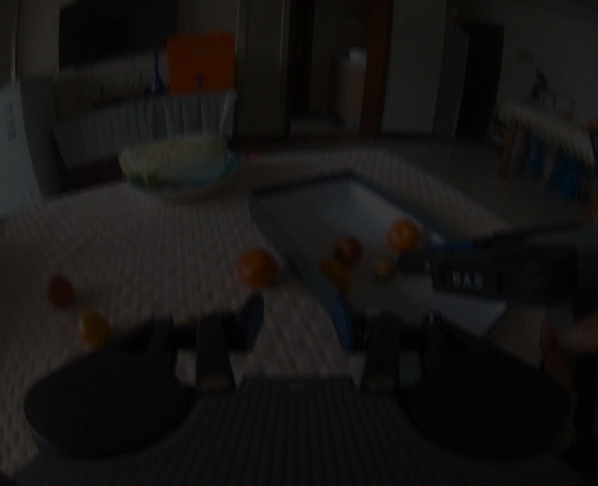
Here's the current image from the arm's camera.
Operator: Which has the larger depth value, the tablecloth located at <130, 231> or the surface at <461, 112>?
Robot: The surface at <461, 112>.
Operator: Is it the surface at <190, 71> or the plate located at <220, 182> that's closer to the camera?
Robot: The plate located at <220, 182> is in front.
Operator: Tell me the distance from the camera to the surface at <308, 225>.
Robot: 0.36 metres or so.
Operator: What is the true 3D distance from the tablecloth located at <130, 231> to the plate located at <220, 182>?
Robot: About 0.16 metres.
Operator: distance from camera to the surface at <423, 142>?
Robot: 2.87 metres, roughly.
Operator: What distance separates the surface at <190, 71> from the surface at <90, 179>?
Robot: That's roughly 0.96 metres.
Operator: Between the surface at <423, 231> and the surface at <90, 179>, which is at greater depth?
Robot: Farther: the surface at <90, 179>
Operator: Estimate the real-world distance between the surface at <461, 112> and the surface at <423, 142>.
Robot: It's about 1.22 metres.
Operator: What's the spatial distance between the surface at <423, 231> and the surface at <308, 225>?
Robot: Just about 0.15 metres.
